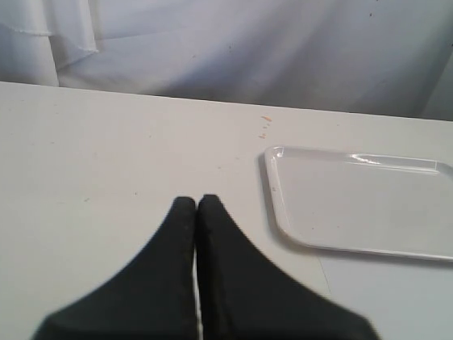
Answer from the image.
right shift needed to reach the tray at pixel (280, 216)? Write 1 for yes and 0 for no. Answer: 1
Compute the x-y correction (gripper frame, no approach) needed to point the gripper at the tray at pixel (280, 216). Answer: 93 mm right; 167 mm down.
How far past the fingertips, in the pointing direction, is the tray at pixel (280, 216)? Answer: Approximately 277 mm.
